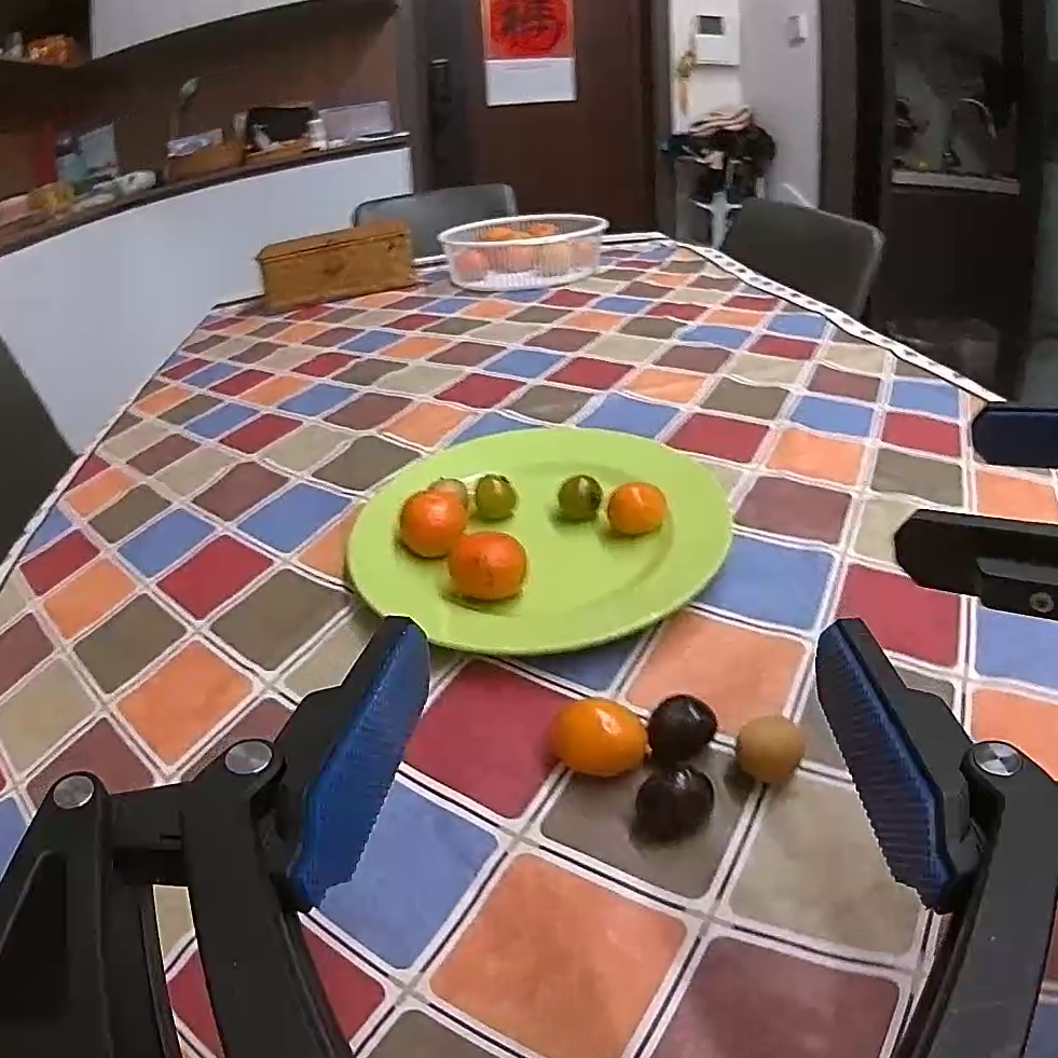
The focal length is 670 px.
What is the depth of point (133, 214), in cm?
148.3
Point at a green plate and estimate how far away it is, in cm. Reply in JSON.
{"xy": [596, 586], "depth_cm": 34.3}
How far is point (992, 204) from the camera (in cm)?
217.8
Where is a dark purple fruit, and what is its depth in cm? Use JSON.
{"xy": [674, 799], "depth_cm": 21.4}
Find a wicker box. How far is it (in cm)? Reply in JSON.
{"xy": [362, 259], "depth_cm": 94.6}
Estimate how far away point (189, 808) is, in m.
0.063
